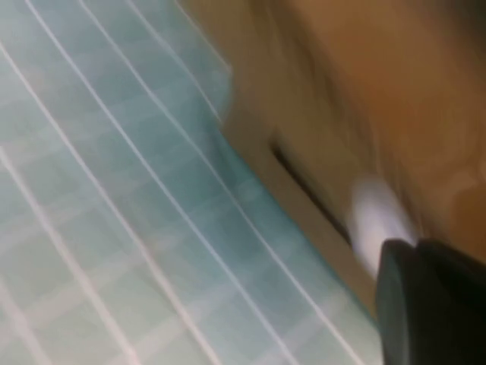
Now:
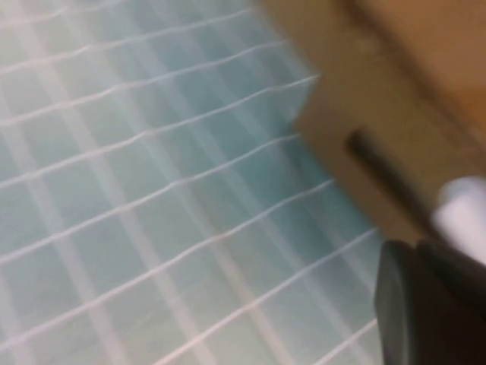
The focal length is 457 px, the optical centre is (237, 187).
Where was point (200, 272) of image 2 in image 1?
[131, 288]
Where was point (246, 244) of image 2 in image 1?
[178, 256]
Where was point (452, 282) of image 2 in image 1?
on the gripper
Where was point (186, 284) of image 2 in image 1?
[116, 301]
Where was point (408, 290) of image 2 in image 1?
on the gripper
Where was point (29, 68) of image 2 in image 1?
out of view
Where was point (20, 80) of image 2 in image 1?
out of view
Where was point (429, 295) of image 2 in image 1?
on the gripper
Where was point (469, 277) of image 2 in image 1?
on the gripper
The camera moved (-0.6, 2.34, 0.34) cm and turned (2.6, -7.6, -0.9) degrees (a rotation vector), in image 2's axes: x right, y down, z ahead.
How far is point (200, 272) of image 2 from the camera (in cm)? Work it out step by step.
In image 1: (131, 288)
Lens distortion: small
Corrected for the turn = (131, 288) rotated by (-2.6, 7.6, 0.9) degrees = (191, 306)
Parallax in y = 306 - 272 = 34 px
Pixels from centre = 306 - 187 = 119 px
Depth = (focal length * move down - pixels from centre * move ahead) / parallax = (457 * 2.34 - 119 * 0.34) / 34 = (1069.38 - 40.46) / 34 = 1028.92 / 34 = 30.3 cm
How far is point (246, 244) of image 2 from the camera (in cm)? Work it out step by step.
In image 1: (178, 256)
Lens distortion: small
Corrected for the turn = (178, 256) rotated by (-2.6, 7.6, 0.9) degrees = (237, 276)
Parallax in y = 276 - 244 = 32 px
Pixels from centre = 276 - 187 = 89 px
Depth = (focal length * move down - pixels from centre * move ahead) / parallax = (457 * 2.34 - 89 * 0.34) / 32 = (1069.38 - 30.26) / 32 = 1039.12 / 32 = 32.5 cm
